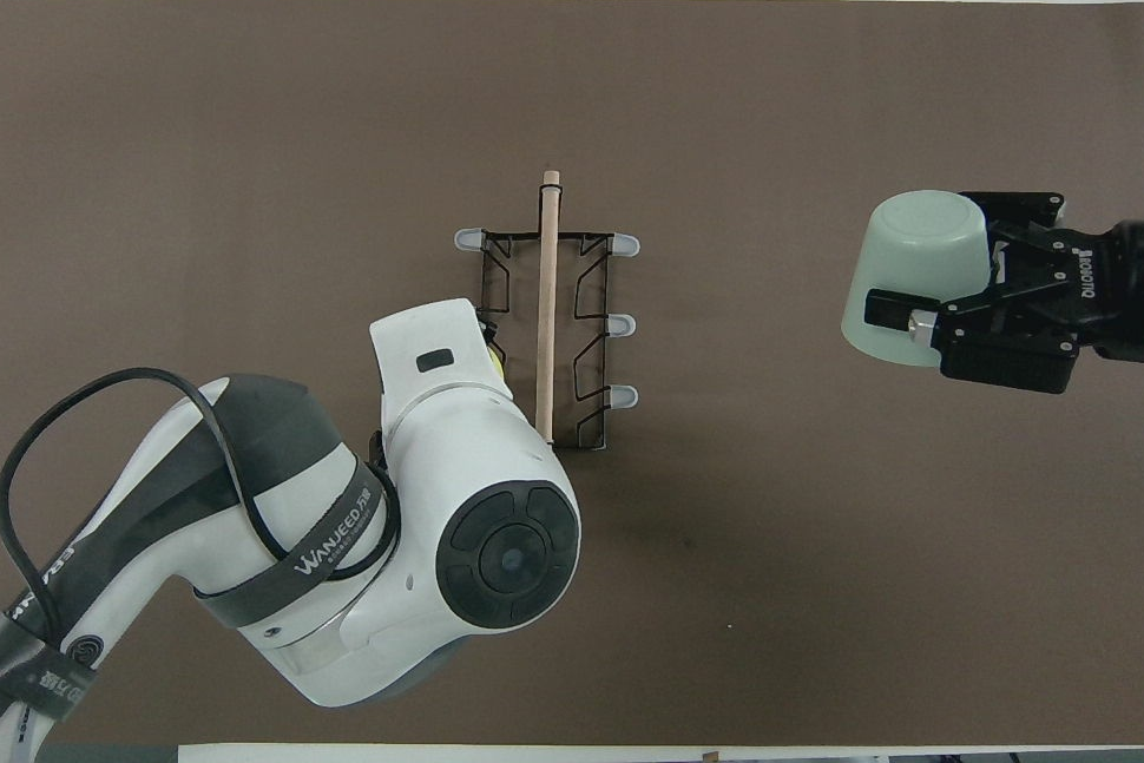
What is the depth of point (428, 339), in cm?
48.1
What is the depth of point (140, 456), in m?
0.363
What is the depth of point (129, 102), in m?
0.884
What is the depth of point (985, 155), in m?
0.881
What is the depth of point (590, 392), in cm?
84.4
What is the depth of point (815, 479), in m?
0.841
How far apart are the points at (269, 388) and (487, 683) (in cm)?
55.1
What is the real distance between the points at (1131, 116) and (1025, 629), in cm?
56.4
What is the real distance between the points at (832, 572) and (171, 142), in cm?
83.8
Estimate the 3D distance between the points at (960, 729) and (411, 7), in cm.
95.2
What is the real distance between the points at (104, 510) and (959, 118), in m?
0.897
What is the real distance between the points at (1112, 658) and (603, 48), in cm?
82.1
